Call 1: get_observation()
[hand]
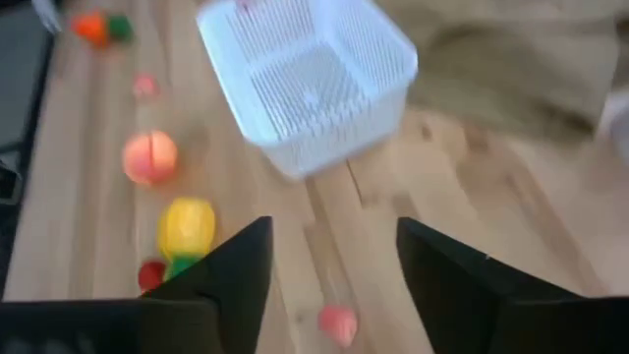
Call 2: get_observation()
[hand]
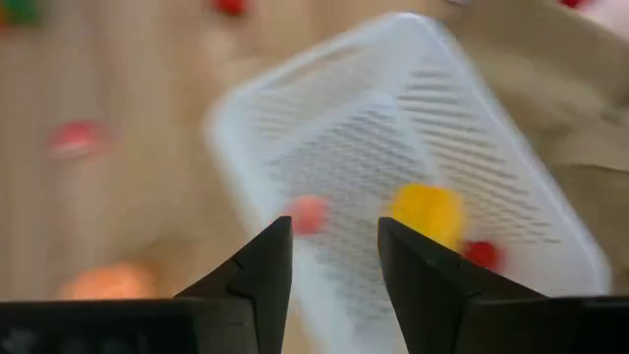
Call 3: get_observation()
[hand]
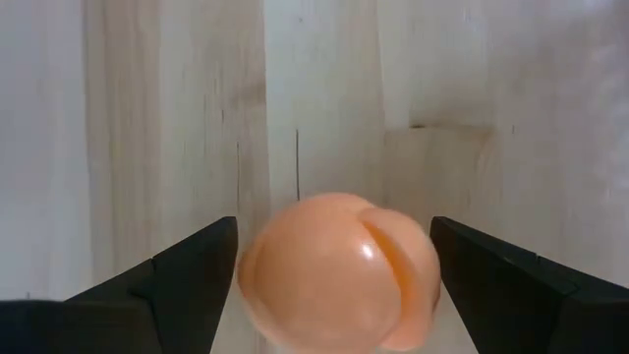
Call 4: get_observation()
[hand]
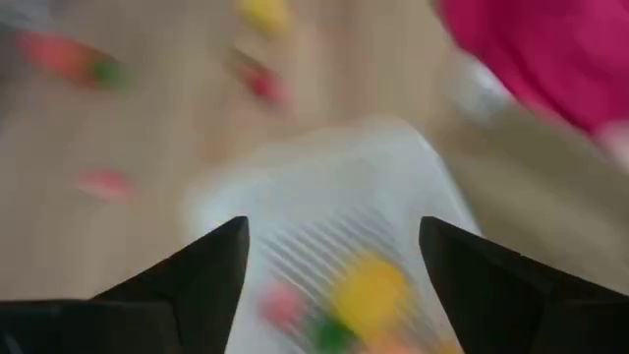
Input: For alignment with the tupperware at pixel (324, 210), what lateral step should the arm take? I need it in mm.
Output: 2 to the left
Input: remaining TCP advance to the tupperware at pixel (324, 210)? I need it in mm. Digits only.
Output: 143
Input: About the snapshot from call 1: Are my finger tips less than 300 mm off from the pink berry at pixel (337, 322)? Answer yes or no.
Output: Yes
